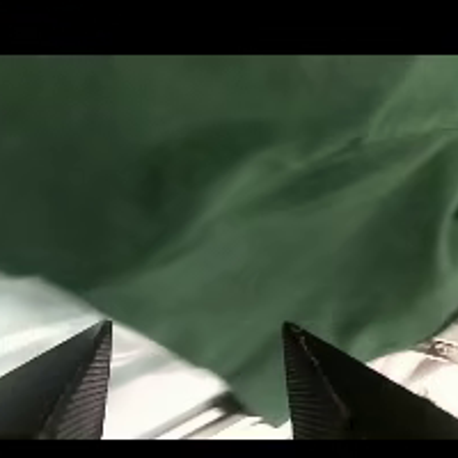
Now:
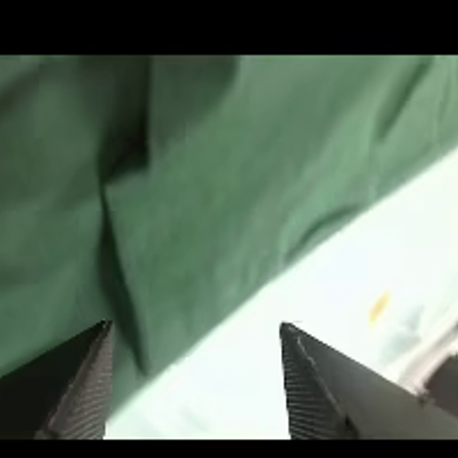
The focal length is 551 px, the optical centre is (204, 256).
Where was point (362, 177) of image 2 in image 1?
out of view
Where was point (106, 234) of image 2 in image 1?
out of view
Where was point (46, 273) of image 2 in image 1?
out of view
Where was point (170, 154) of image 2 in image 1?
out of view
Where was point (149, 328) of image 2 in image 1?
out of view
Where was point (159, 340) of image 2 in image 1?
out of view
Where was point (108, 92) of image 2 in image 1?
out of view
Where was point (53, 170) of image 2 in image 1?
out of view
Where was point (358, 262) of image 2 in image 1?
out of view
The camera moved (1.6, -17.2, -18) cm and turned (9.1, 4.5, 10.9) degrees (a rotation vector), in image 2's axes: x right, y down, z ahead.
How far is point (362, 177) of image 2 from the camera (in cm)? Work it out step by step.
Same point in image 1: out of view, so can't triangulate
Depth ~ 33.4 cm
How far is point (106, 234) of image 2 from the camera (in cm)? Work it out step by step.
Same point in image 1: out of view, so can't triangulate
Depth ~ 20.2 cm
